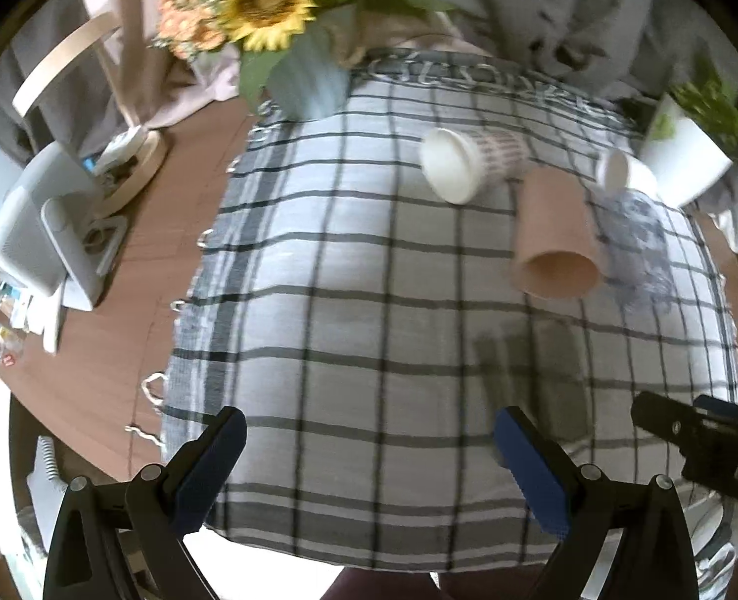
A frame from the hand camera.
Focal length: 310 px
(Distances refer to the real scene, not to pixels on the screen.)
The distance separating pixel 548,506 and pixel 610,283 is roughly 0.28 meters.
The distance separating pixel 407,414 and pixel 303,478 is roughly 0.09 meters.
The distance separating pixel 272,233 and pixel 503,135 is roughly 0.25 meters.
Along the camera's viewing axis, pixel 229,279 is 0.26 meters out.
